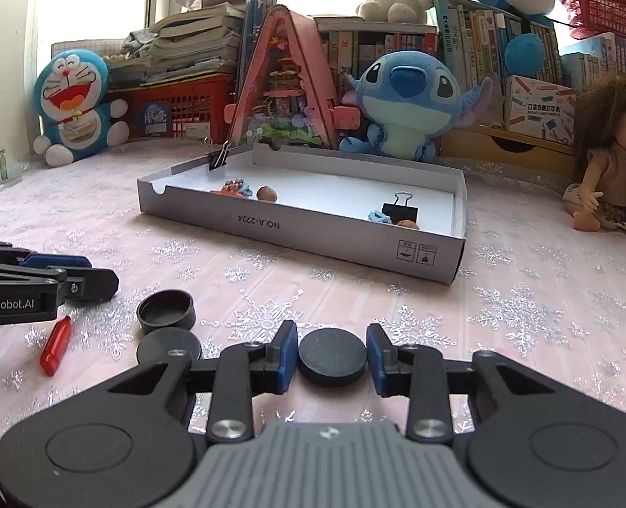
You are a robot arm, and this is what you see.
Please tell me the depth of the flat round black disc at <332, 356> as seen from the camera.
14.7 cm
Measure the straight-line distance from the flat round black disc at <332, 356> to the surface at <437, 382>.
7.7 cm
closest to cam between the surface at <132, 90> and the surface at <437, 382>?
The surface at <437, 382>
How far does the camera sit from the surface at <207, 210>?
27.8 cm
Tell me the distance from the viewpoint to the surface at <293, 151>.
46.8 cm
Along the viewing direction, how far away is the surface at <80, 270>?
16.8 cm
